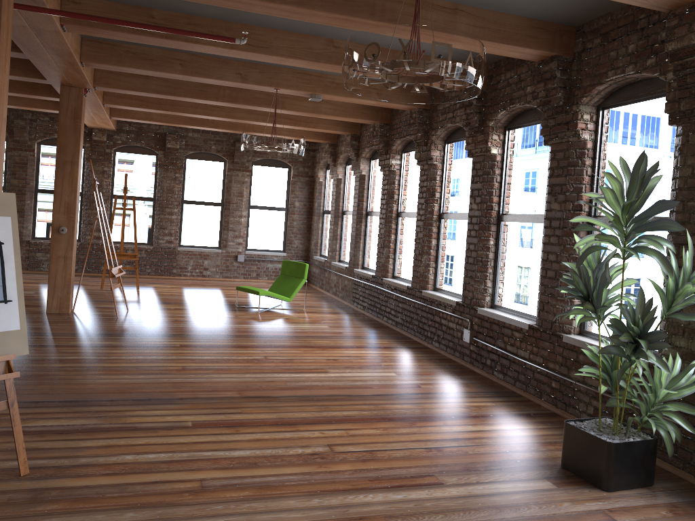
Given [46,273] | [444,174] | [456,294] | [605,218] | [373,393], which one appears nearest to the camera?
[605,218]

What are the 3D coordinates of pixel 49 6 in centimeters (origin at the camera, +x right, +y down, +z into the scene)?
(-242, -184, 487)

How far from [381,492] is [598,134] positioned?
3548 mm

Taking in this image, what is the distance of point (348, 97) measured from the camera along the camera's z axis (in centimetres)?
774

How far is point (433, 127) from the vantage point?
795cm

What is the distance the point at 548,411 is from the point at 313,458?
95.9 inches

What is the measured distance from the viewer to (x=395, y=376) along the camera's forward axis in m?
6.09

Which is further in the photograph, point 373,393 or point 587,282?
point 373,393

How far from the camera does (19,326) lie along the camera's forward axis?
345cm

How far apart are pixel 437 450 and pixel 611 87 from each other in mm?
3251

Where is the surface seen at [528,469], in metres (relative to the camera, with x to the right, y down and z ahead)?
(1.19, 1.55, 3.94)

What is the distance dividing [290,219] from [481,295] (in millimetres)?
7943

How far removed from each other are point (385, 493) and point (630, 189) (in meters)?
2.31

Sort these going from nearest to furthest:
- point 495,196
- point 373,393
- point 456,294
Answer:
point 373,393, point 495,196, point 456,294

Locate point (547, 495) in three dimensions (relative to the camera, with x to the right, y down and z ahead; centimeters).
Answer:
(119, 156, 357)

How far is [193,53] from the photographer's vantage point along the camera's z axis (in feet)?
23.4

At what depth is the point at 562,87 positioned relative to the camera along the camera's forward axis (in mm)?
5294

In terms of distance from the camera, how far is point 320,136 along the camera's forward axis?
12.2 metres

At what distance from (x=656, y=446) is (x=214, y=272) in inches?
430

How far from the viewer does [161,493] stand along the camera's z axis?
3.25 m

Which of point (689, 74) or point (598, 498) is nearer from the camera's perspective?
point (598, 498)

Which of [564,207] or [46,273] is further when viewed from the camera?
[46,273]

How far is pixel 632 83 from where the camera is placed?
4872mm
